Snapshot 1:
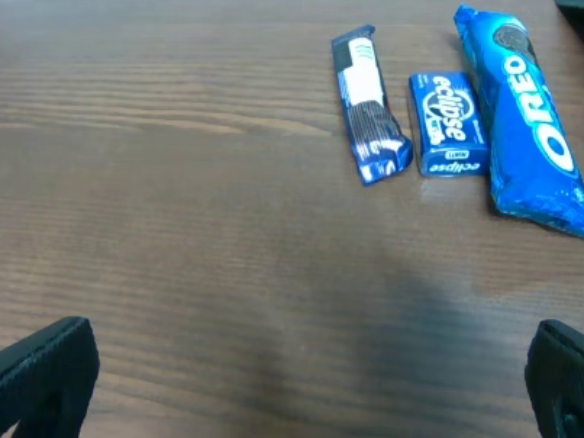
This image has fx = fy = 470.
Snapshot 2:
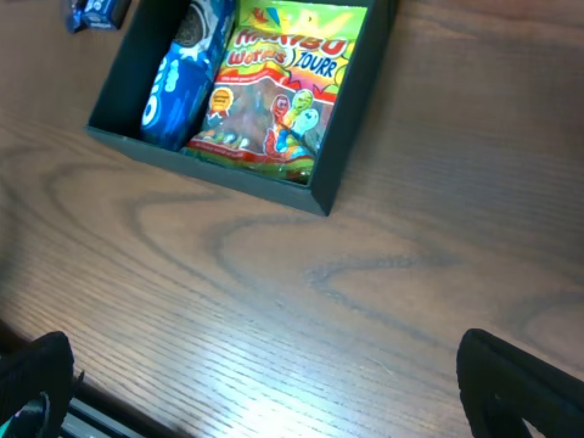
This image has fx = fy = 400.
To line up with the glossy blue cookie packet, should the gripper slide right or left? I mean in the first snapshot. right
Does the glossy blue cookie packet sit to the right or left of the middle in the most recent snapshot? left
